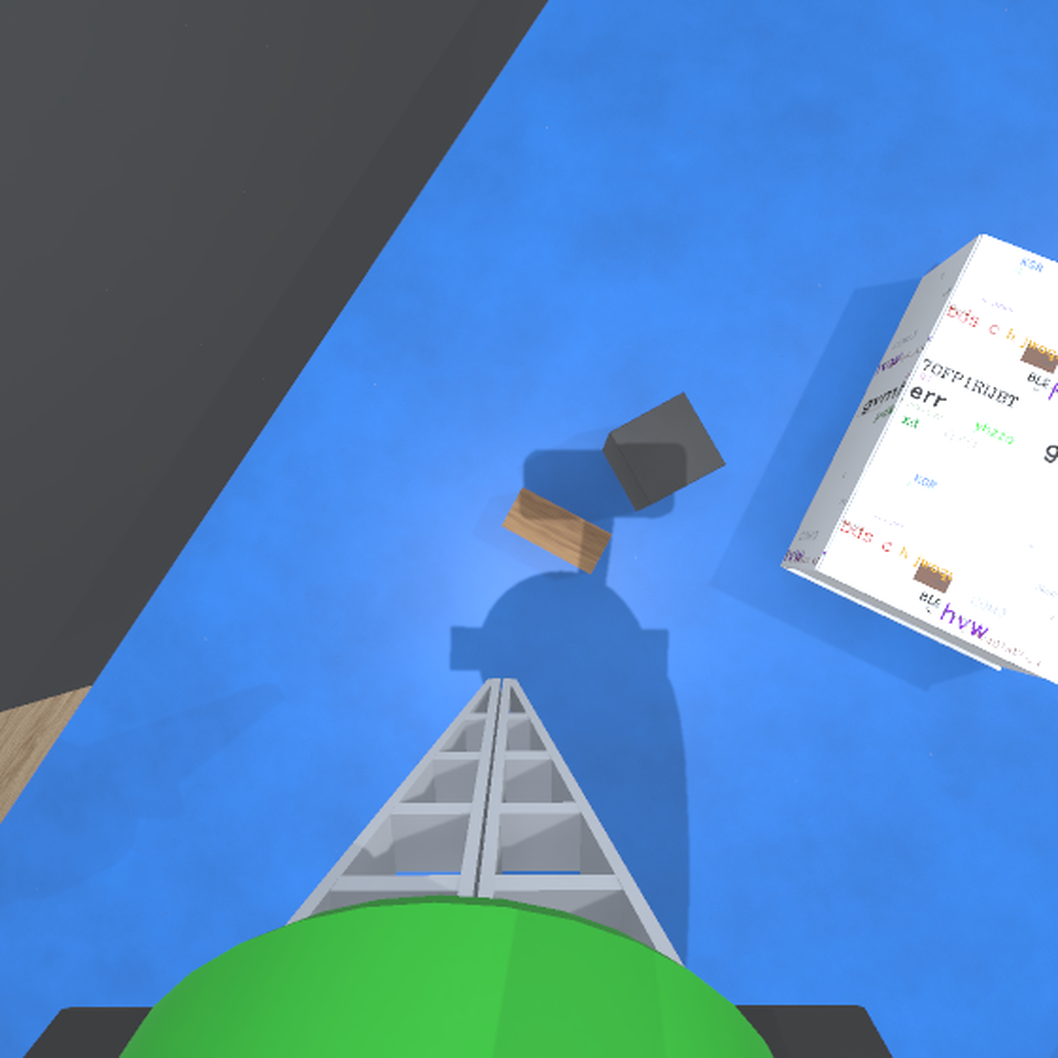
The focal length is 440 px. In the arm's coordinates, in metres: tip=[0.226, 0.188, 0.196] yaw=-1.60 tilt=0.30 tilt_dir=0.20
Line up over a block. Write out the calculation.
Block: at (556, 529)
Where the gripper would land: (528, 628)
Gap right in the picture ≈ 0.017 m
Gap up in the picture ≈ 0.057 m
Picture right, in the arm's axes = (cos(yaw), sin(yaw)) = (cos(-1.60), sin(-1.60)) = (-0.029, -1.000)
Picture up, in the arm's axes = (-sin(yaw), cos(yaw)) = (1.000, -0.029)
Move = gap right × picture right + gap up × picture up = 0.017 × (-0.029, -1.000) + 0.057 × (1.000, -0.029) = (0.057, -0.019) m
Target = tip + move = (0.226, 0.188) + (0.057, -0.019) = (0.283, 0.169) m
Length of the move = √(0.057² + (-0.019)²) = 0.060 m
Already lined up (within 0.02 m)? 0.060 ≥ 0.02, so no
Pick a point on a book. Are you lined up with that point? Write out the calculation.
Book: at (955, 467)
Where the gripper would land: (528, 628)
Gap right in the picture ≈ 0.211 m
Gap up in the picture ≈ 0.083 m
Picture right, in the arm's axes = (cos(yaw), sin(yaw)) = (cos(-1.60), sin(-1.60)) = (-0.029, -1.000)
Picture up, in the arm's axes = (-sin(yaw), cos(yaw)) = (1.000, -0.029)
Move = gap right × picture right + gap up × picture up = 0.211 × (-0.029, -1.000) + 0.083 × (1.000, -0.029) = (0.077, -0.213) m
Target = tip + move = (0.226, 0.188) + (0.077, -0.213) = (0.303, -0.025) m
Length of the move = √(0.077² + (-0.213)²) = 0.226 m
Lined up (within 0.02 m)? 0.226 ≥ 0.02, so no
